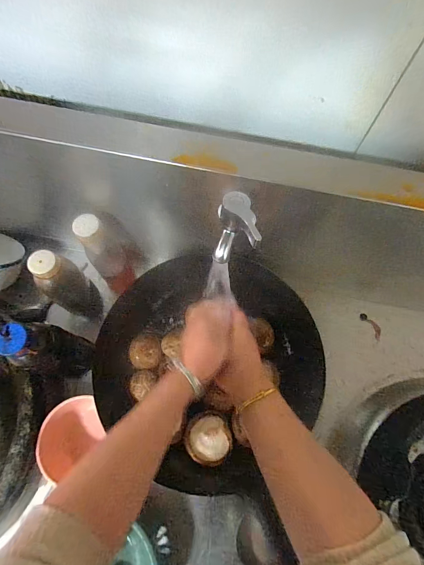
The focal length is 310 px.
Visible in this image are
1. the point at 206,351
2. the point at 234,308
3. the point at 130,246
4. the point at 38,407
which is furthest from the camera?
the point at 130,246

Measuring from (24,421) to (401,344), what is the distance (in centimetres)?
67.1

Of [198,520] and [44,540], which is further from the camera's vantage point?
[198,520]

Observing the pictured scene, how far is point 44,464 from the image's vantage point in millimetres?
461

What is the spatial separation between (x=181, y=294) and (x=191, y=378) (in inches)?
7.65

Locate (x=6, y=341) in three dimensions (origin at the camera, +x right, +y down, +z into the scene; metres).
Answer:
(-0.245, 0.070, 0.369)

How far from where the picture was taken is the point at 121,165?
0.478 metres

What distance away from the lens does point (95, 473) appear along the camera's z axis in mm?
288

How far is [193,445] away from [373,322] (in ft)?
1.368

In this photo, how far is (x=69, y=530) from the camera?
0.257 m

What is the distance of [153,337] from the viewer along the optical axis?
20.05 inches

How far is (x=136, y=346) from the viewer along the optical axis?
502mm

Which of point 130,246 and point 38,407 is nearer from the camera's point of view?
point 38,407

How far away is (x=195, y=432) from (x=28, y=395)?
25.8 centimetres

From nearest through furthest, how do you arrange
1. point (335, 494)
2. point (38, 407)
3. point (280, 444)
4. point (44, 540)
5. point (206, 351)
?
1. point (44, 540)
2. point (335, 494)
3. point (280, 444)
4. point (206, 351)
5. point (38, 407)

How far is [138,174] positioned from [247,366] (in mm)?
342

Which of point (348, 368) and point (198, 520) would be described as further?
point (348, 368)

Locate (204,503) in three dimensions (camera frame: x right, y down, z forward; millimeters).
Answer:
(-13, 348, 486)

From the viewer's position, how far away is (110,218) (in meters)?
0.504

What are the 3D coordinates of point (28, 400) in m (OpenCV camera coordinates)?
(-0.276, 0.177, 0.465)

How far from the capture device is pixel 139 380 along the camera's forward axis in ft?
1.601

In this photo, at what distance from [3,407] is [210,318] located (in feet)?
1.072

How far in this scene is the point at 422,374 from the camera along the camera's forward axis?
58.7 centimetres
